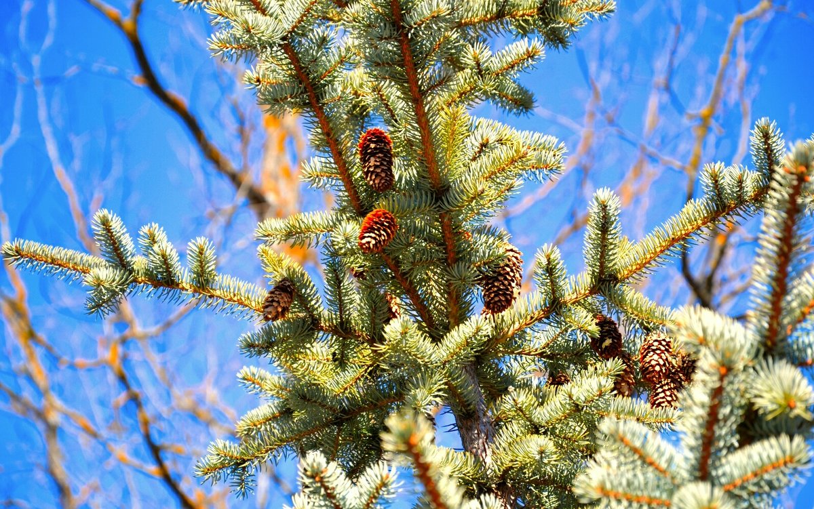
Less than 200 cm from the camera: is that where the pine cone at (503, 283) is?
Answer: yep
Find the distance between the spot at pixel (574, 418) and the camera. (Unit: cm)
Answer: About 109 cm.
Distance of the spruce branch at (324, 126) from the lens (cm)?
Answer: It's 114 cm away.
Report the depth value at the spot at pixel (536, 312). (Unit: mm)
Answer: I'd estimate 1140 mm.
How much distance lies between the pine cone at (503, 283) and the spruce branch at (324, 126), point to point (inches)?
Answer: approx 11 in
